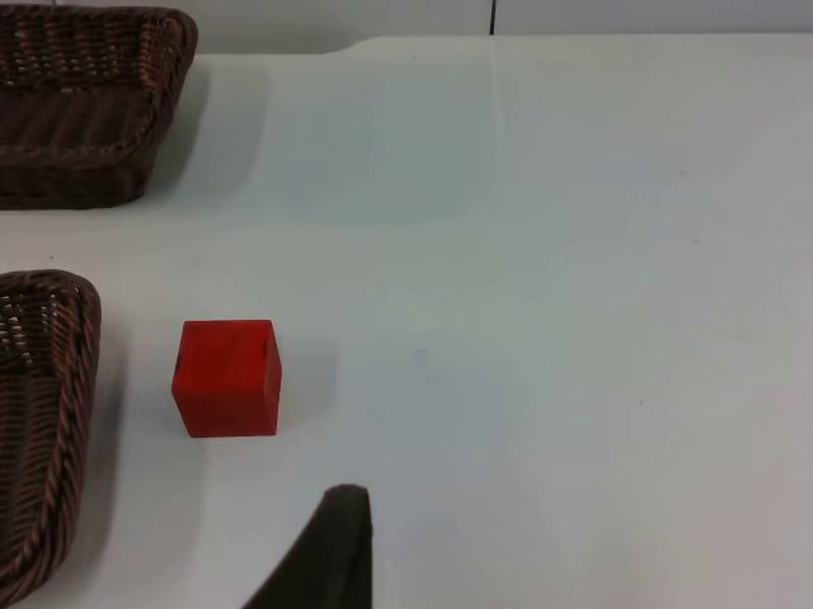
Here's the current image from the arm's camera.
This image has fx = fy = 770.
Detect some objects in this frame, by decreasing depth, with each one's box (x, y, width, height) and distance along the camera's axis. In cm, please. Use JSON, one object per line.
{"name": "brown wicker basket", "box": [0, 5, 197, 204], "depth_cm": 64.1}
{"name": "brown wicker basket", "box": [0, 270, 100, 338], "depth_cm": 44.5}
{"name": "red cube", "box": [171, 321, 111, 117], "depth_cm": 40.8}

